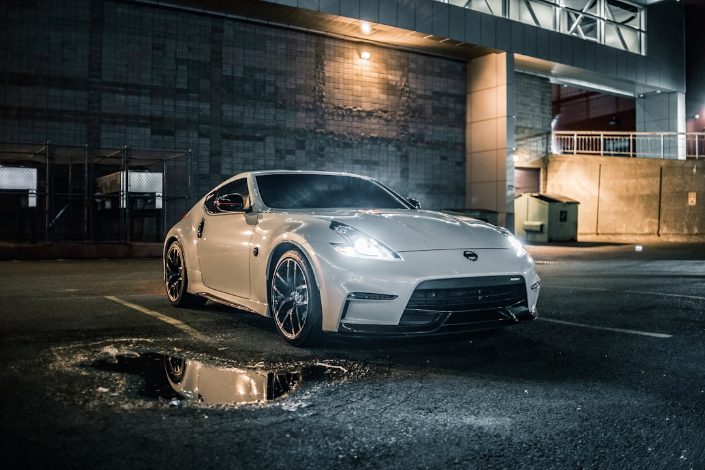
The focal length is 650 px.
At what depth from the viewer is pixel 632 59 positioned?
87.4ft

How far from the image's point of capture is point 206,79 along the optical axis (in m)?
18.8

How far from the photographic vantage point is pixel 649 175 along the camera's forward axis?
1017 inches

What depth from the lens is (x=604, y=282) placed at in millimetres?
9789

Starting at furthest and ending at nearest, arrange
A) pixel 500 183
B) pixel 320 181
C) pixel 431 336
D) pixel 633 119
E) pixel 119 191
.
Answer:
1. pixel 633 119
2. pixel 500 183
3. pixel 119 191
4. pixel 320 181
5. pixel 431 336

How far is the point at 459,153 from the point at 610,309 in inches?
688

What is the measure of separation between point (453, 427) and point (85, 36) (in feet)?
56.3

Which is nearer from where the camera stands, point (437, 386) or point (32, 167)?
point (437, 386)

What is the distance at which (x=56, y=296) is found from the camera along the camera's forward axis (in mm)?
7605

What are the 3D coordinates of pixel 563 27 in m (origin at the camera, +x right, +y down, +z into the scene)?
(8.08, -7.98, 25.03)

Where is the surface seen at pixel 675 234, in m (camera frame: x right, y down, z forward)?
(12.90, -0.01, 26.06)

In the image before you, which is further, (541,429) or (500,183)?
(500,183)

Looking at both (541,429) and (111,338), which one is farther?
(111,338)

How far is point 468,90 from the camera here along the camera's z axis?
78.5ft

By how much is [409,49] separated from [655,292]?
1578 centimetres

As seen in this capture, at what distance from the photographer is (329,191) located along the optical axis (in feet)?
19.8

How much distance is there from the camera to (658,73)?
27.8m

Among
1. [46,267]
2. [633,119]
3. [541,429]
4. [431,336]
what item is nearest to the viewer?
[541,429]

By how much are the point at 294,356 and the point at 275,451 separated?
1842 millimetres

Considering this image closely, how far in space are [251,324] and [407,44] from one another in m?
17.8

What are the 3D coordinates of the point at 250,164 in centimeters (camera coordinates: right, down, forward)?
(-304, -212, 1956)

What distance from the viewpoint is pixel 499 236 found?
17.0 feet

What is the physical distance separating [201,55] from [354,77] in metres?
5.11
